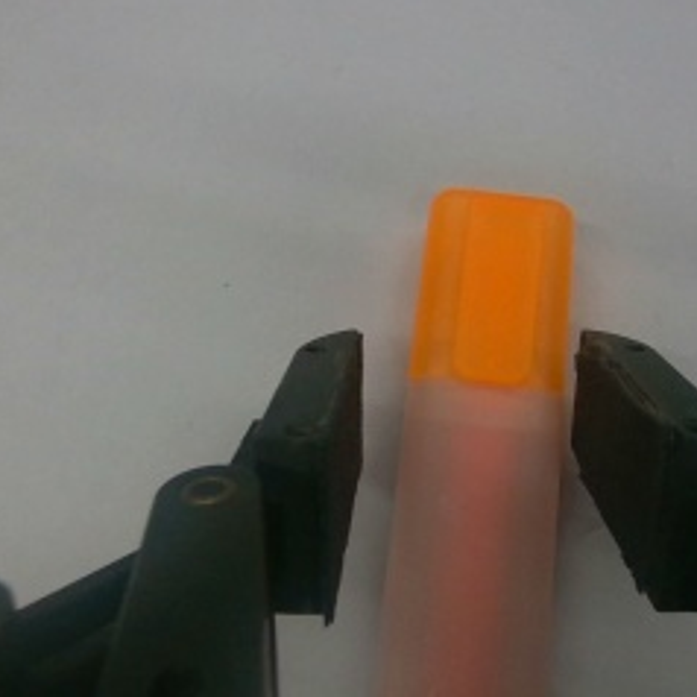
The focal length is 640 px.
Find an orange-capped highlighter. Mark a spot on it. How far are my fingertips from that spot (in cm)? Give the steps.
Where the fingertips would meet: at (464, 381), depth ~ 11.2 cm
Orange-capped highlighter: at (496, 294), depth ~ 11.2 cm
Ahead = object depth - fingertip depth = 11.2 - 11.2 = 0.0 cm
Right of the fingertips ~ 0.5 cm
Down from the fingertips ~ -1.5 cm
Distance = sqrt(ahead**2 + right**2 + down**2) = sqrt(0.0**2 + 0.5**2 + (-1.5)**2) = 1.6 cm
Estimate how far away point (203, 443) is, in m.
0.115
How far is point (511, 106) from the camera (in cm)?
13.4
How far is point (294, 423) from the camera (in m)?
0.071
